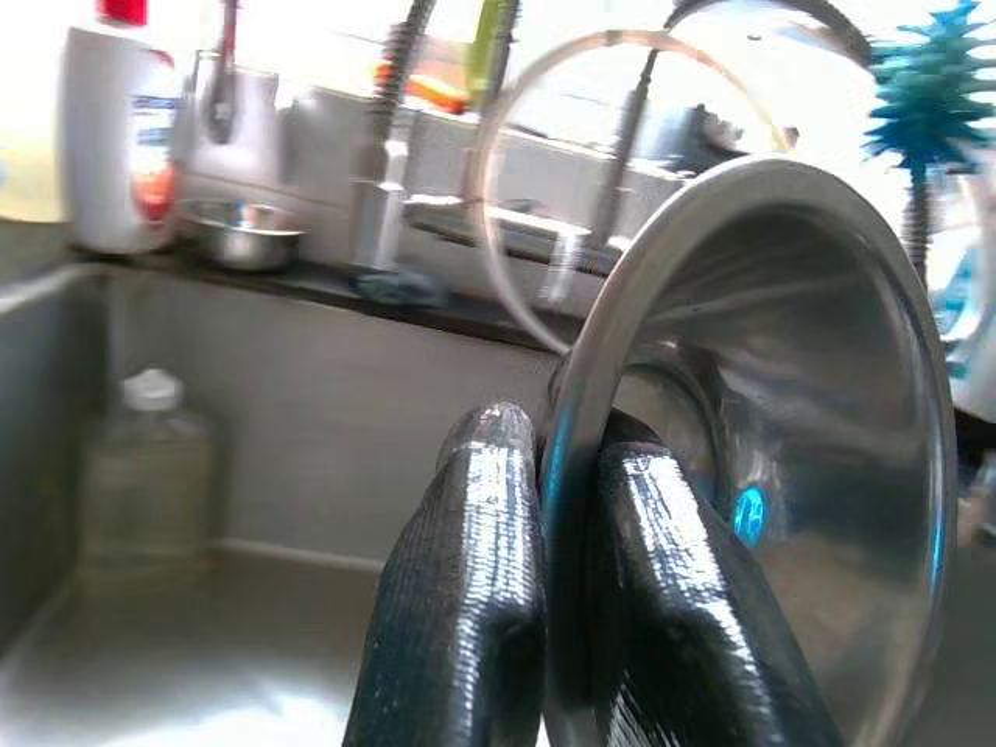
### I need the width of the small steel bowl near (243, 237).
7.8cm

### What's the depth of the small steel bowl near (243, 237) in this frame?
42.2cm

